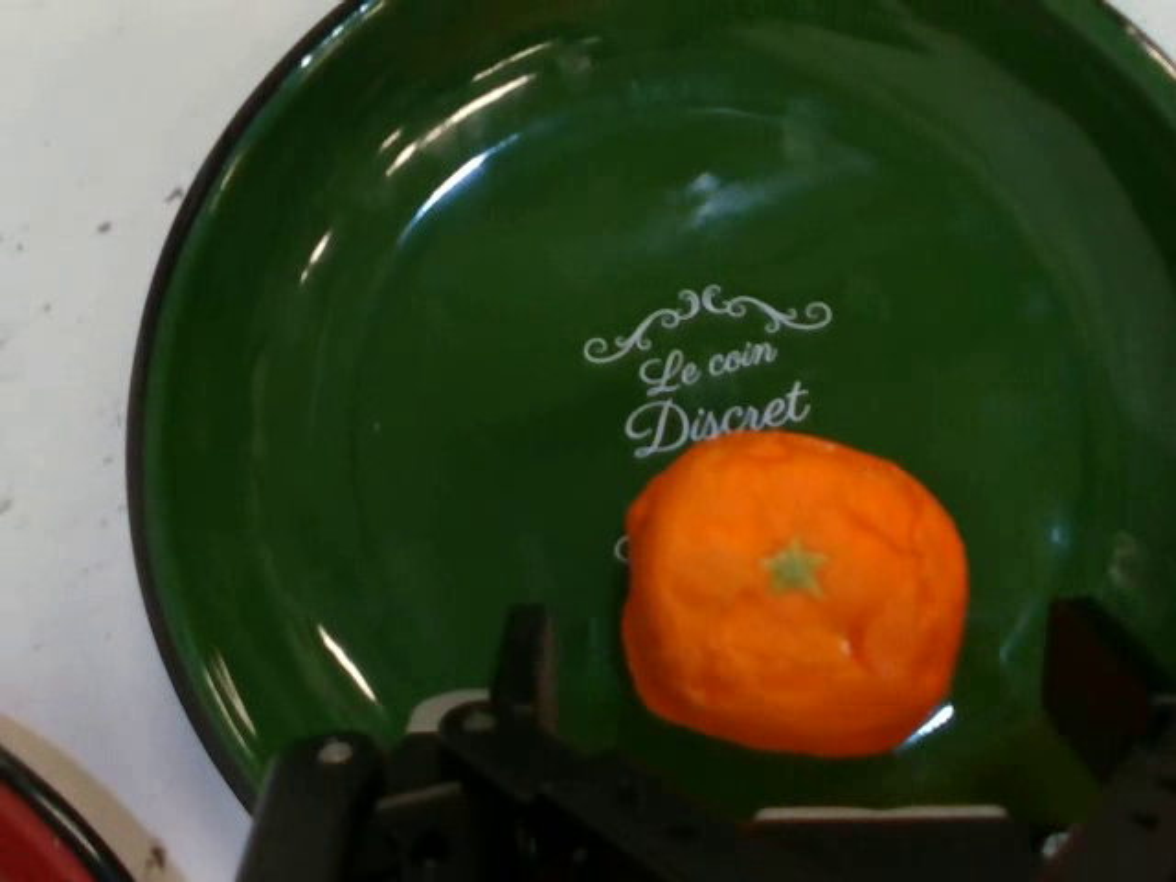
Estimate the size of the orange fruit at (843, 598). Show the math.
True size ~ 5.6 cm
Edges: (631, 575), (964, 612)
Apparent size = sqrt((964 - 631)**2 + (612 - 575)**2) = 335 px
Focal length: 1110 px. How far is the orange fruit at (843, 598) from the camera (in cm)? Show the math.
Depth = focal length * true size / apparent size = 1110 * 5.6 / 335 = 18.6 cm
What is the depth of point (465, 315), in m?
0.245
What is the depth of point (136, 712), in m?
0.236
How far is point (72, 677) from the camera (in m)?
0.238
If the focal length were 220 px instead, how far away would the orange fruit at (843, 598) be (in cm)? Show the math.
Depth = focal length * true size / apparent size = 220 * 5.6 / 335 = 3.7 cm
